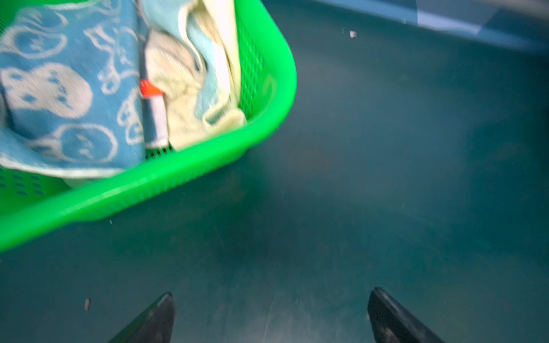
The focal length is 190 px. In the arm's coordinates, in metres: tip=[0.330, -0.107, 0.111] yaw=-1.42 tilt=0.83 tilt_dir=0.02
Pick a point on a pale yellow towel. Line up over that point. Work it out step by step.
Pale yellow towel: at (178, 77)
Spot straight below the gripper: (255, 277)
Offset right in the picture ≈ -0.090 m
Offset up in the picture ≈ 0.188 m
Picture right, in the arm's axes = (cos(yaw), sin(yaw)) = (cos(-1.42), sin(-1.42)) = (0.150, -0.989)
Picture up, in the arm's axes = (-sin(yaw), cos(yaw)) = (0.989, 0.150)
Move = offset right × picture right + offset up × picture up = -0.090 × (0.150, -0.989) + 0.188 × (0.989, 0.150) = (0.172, 0.117) m
Goal = tip + move = (0.330, -0.107) + (0.172, 0.117) = (0.502, 0.010) m
Distance to move = √(0.172² + 0.117²) = 0.208 m
Lined up before moving (within 0.02 m)? 0.208 ≥ 0.02, so no
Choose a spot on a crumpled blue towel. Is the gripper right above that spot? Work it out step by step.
Crumpled blue towel: at (68, 89)
Spot straight below the gripper: (255, 277)
Offset right in the picture ≈ -0.184 m
Offset up in the picture ≈ 0.159 m
Picture right, in the arm's axes = (cos(yaw), sin(yaw)) = (cos(-1.42), sin(-1.42)) = (0.150, -0.989)
Picture up, in the arm's axes = (-sin(yaw), cos(yaw)) = (0.989, 0.150)
Move = offset right × picture right + offset up × picture up = -0.184 × (0.150, -0.989) + 0.159 × (0.989, 0.150) = (0.130, 0.206) m
Goal = tip + move = (0.330, -0.107) + (0.130, 0.206) = (0.460, 0.099) m
Distance to move = √(0.130² + 0.206²) = 0.244 m
Lined up (within 0.02 m)? 0.244 ≥ 0.02, so no
